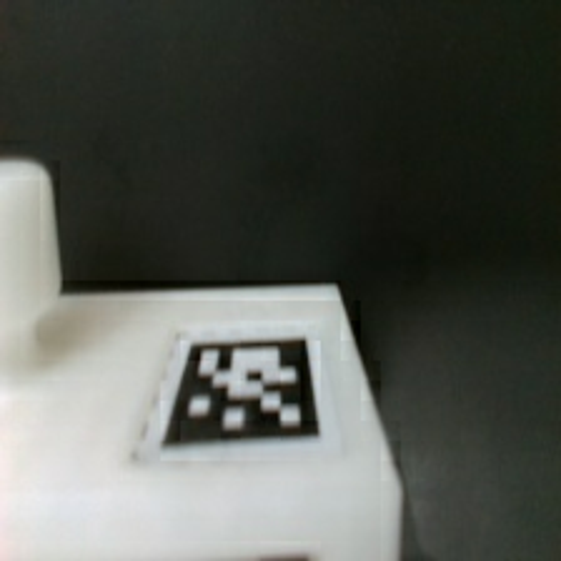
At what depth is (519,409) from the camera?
0.303 feet

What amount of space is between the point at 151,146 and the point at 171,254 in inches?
0.52

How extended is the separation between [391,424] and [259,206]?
0.042 m

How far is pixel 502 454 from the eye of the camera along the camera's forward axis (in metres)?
0.094

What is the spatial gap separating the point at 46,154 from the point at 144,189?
20 mm

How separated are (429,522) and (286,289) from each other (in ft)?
0.161

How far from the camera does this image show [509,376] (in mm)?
91

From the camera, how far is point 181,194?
0.082m

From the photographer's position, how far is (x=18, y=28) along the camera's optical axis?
0.076 m

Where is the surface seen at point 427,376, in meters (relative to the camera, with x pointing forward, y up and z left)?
(0.091, -0.013, -0.033)

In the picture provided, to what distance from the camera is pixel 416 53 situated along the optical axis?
0.259ft

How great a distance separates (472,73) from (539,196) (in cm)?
2.2

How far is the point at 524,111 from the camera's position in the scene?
8.1cm

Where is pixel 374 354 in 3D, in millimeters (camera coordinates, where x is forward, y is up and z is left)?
(89, -10, -20)

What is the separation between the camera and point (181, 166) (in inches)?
3.20

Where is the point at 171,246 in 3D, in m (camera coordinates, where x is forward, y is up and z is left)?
(0.084, 0.004, 0.024)

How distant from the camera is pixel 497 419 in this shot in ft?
0.304

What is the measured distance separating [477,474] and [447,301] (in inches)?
1.05
